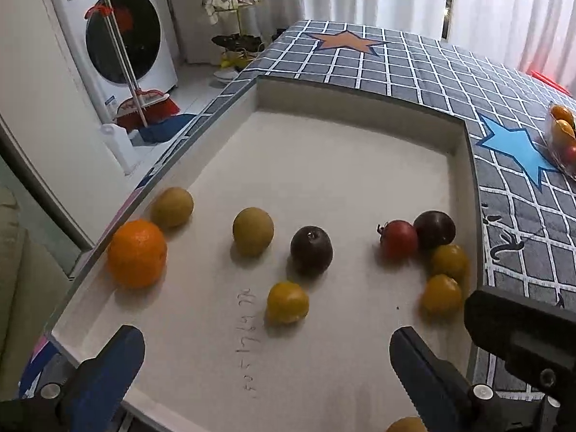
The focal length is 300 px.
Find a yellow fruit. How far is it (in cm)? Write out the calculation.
Location: (288, 301)
Endpoints: (287, 281), (287, 323)
Span in pixels = 323 - 281 = 42 px
Physical span ≈ 2.1 cm
Depth = focal length · physical span / span in pixels = 300 · 2.1 / 42 = 15.0 cm
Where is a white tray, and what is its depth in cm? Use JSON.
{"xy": [296, 412], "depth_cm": 12.9}
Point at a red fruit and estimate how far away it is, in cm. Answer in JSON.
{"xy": [398, 236], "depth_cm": 16.0}
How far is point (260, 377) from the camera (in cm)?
14.1
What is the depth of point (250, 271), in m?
0.177
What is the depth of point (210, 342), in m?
0.153
